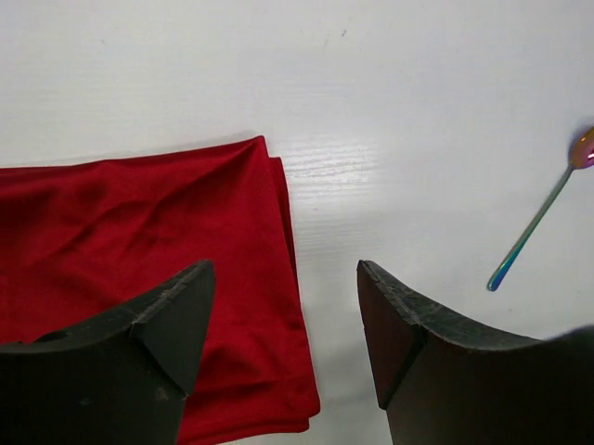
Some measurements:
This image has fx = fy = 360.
<question>If I'm looking through this camera, how far away is the red cloth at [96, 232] in inches? Roughly is fine.</question>
<answer>10 inches</answer>
<question>Looking at the image, does the thin utensil handle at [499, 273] sit to the right of the end effector?</question>
<answer>yep</answer>
<question>How far must I push the gripper forward so the fingertips line up with the thin utensil handle in inches? Roughly is fine.</question>
<answer>4 inches</answer>
<question>The red cloth right of the gripper?</question>
<answer>nope</answer>
